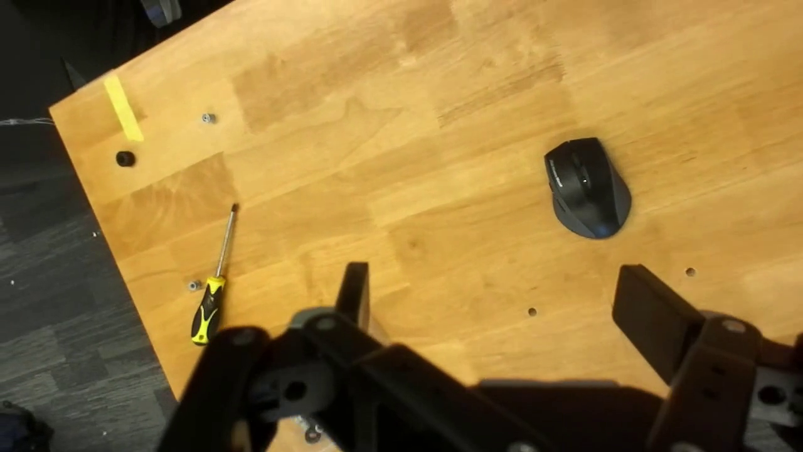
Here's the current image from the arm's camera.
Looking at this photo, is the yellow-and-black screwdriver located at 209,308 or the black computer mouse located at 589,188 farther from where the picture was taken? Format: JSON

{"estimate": "yellow-and-black screwdriver"}

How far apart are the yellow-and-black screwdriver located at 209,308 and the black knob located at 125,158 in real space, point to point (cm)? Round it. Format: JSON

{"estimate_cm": 23}

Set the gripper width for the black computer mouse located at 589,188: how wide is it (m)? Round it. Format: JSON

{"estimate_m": 0.07}

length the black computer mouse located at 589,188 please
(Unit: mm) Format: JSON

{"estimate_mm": 104}

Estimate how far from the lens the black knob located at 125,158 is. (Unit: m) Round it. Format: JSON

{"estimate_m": 0.61}

